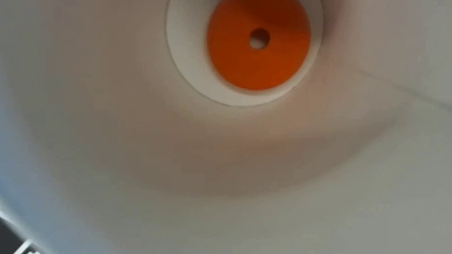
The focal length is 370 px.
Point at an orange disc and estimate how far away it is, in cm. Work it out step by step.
Position in the image: (259, 23)
Endpoints: (207, 37), (310, 37)
Span in the image = 310 − 207 = 103 px
Physical span ≈ 3.8 cm
Distance from the camera = focal length × physical span ÷ span in the image = 370 × 3.8 ÷ 103 = 13.7 cm
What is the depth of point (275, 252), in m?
0.068
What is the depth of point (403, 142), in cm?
7.4
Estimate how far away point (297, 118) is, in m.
0.116
